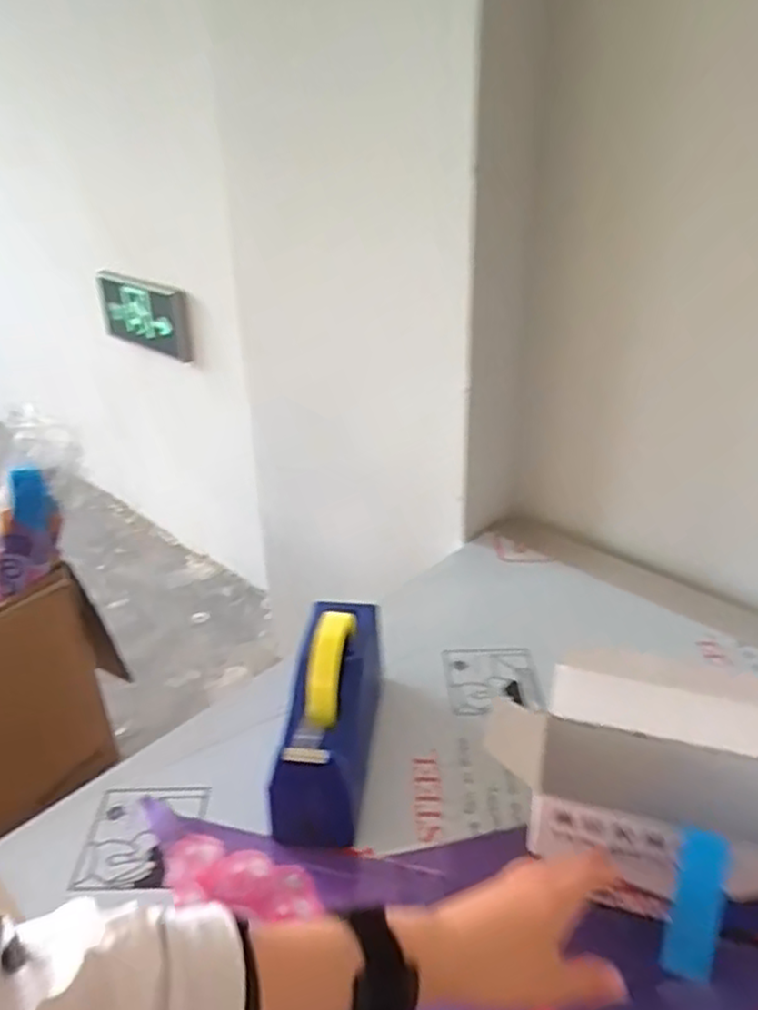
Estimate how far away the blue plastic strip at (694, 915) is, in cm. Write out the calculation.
Endpoints: (710, 831), (681, 980)
True span ≈ 9.2 cm
Span in the image = √((710 − 681)² + (980 − 831)²) = 152 px
Focal length ≈ 710 px
Distance from the camera = focal length × true span / span in the image = 710 × 9.2 / 152 = 43.0 cm
